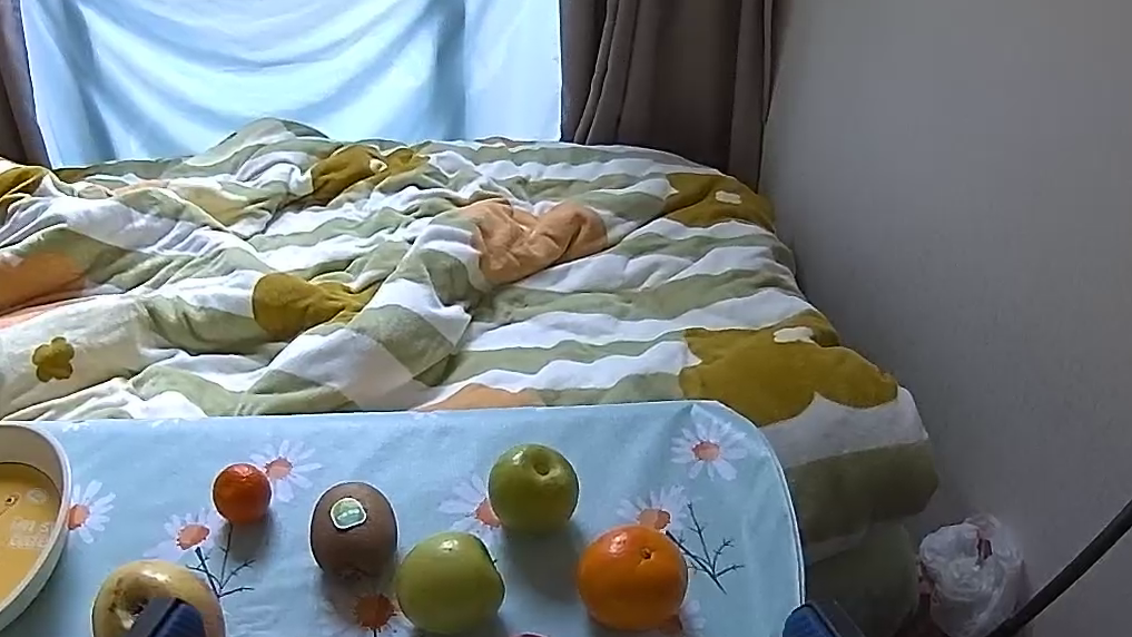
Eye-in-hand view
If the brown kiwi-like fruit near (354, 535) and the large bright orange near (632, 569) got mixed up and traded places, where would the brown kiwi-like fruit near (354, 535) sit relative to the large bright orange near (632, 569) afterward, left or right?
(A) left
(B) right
B

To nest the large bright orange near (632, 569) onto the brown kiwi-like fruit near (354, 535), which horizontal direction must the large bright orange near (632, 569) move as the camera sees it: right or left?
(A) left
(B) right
A

